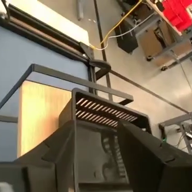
the black basket at (x=102, y=114) left/right of gripper = Right
forward gap from the jaw tips along the gripper's axis to the black basket at (x=102, y=114) = 0.132 m
